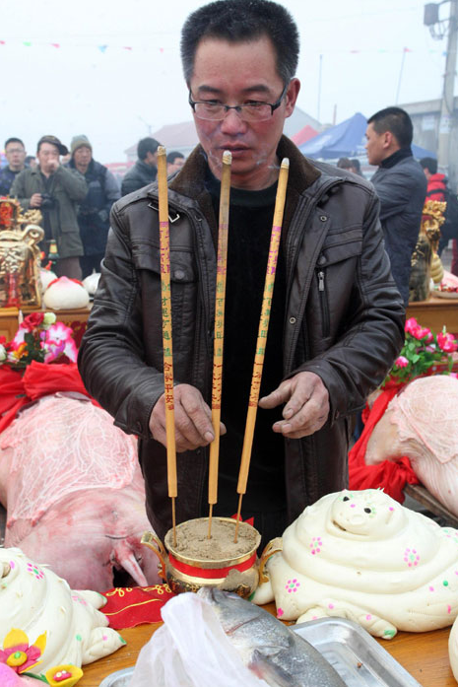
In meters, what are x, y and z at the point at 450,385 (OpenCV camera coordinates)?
(0.87, 0.17, 2.43)

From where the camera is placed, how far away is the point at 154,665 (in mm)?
780

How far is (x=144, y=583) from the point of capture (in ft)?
5.56

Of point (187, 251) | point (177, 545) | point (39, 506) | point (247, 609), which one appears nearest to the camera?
point (247, 609)

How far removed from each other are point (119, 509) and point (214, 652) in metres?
1.15

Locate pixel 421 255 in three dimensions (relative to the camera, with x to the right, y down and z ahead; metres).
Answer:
(1.18, -0.54, 3.81)

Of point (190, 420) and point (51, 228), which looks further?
point (51, 228)

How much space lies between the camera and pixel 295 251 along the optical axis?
1.50 metres

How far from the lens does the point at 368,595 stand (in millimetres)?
1075

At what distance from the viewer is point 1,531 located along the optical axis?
230 cm

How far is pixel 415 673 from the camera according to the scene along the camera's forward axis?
98 centimetres

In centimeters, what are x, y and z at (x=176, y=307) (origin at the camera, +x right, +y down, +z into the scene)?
(-13, -9, 152)

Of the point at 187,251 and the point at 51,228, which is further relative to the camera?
the point at 51,228

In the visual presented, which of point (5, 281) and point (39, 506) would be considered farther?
point (5, 281)

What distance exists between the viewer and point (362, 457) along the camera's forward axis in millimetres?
2684

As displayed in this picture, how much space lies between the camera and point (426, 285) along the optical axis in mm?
3933

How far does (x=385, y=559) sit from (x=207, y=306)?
2.33 ft

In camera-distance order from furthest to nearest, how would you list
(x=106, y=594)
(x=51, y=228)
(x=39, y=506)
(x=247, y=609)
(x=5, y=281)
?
1. (x=51, y=228)
2. (x=5, y=281)
3. (x=39, y=506)
4. (x=106, y=594)
5. (x=247, y=609)

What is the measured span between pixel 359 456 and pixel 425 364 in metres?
0.51

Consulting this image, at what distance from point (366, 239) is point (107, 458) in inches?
44.7

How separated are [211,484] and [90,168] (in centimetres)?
492

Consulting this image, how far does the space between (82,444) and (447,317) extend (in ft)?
8.90

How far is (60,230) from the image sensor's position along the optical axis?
5423 mm
